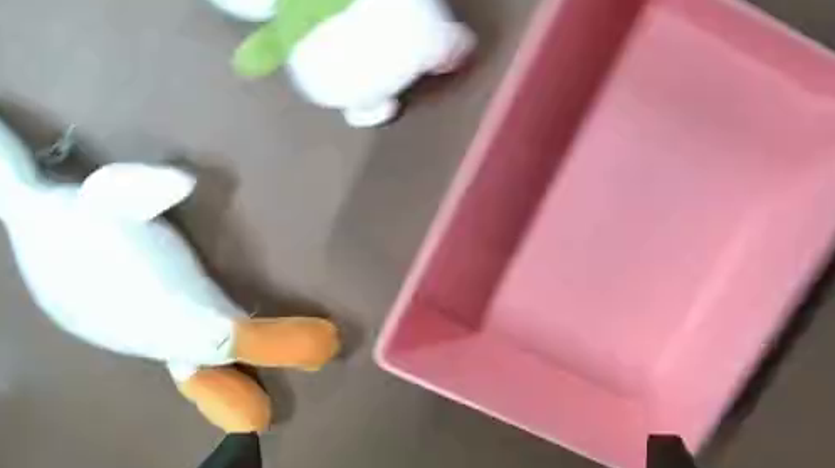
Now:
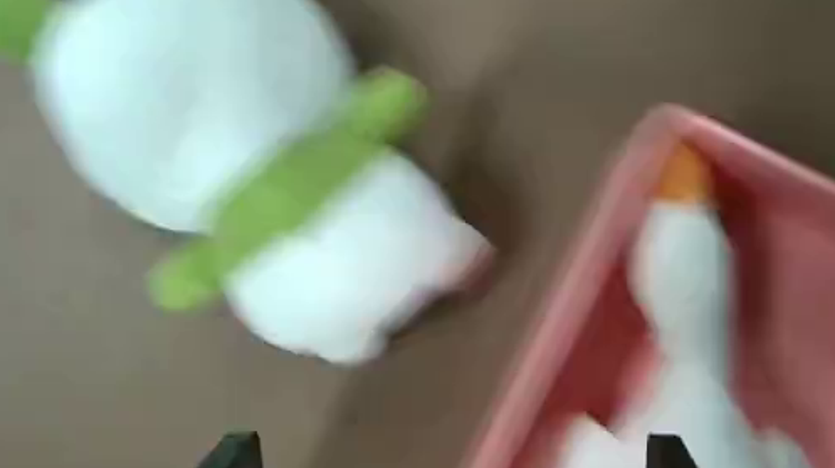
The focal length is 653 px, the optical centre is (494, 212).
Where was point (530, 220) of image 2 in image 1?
[497, 16]
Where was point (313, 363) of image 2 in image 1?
[340, 124]
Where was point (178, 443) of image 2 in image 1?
[246, 184]
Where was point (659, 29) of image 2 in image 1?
out of view
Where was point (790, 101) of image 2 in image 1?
out of view
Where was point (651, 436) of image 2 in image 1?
on the gripper
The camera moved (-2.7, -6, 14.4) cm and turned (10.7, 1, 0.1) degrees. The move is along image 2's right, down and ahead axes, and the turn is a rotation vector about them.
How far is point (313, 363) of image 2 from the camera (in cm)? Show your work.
Same point in image 1: (340, 124)
Lens distortion: small
With the camera's turn undone = (340, 124) rotated by (-10.7, -1, -0.1) degrees = (329, 247)
Shift in y = 247 − 363 = -116 px
Pixels from centre = 247 − 212 = 35 px
Depth = (focal length × move down − pixels from centre × move ahead) / shift = (653 × (-6) − 35 × 14.4) / (-116) = (-3918 − 504) / (-116) = -4422 / (-116) = 38.1 cm
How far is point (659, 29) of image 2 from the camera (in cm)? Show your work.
Same point in image 1: out of view, so can't triangulate
Depth by eye ≈ 36.4 cm
